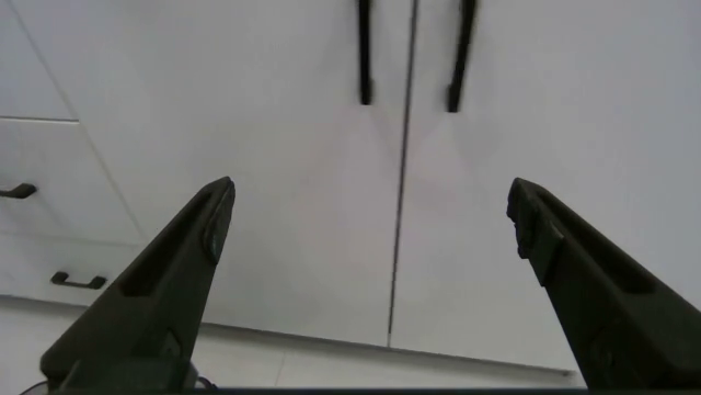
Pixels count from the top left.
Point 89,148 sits 46cm from the camera.
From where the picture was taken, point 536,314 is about 53cm away.
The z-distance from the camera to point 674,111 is 32cm.
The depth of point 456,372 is 69cm.
